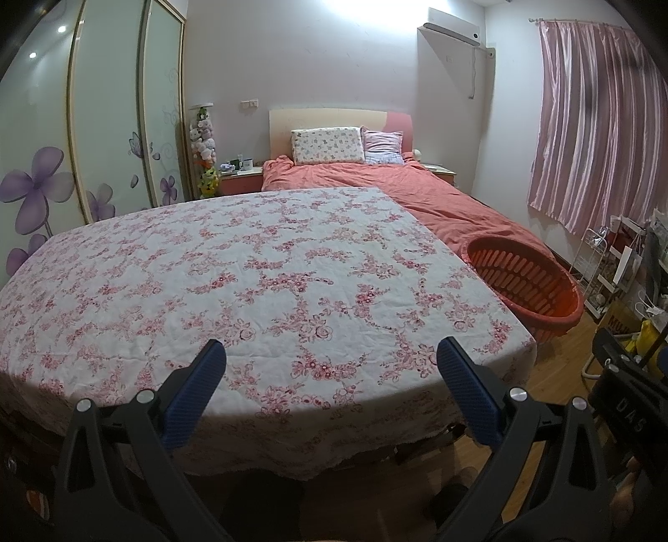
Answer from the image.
**Question:** Depth to the spot at [310, 355], please. Roughly is fine.
**Answer:** 22 centimeters

**Question:** Determine whether the spot at [205, 341] is located at a distance greater than 10 centimeters from the camera. (yes/no)
**Answer:** yes

**Question:** From where this photo was taken, how far away is the spot at [207, 311]? Roughly is fine.
**Answer:** 26 centimeters

**Question:** Measure how far the spot at [310, 355] and the spot at [371, 58] are from each other. Roughly is fine.
**Answer:** 284 centimeters

**Question:** Judging by depth only, is the spot at [475, 279] nearer to the viewer than the spot at [517, 188]? (yes/no)
**Answer:** yes

**Question:** From where this photo was taken, how far away is the spot at [371, 58]? Roughly is fine.
**Answer:** 191 centimeters

**Question:** How much distance separates the camera from the spot at [553, 225]? Roughly is fine.
**Answer:** 186 centimeters

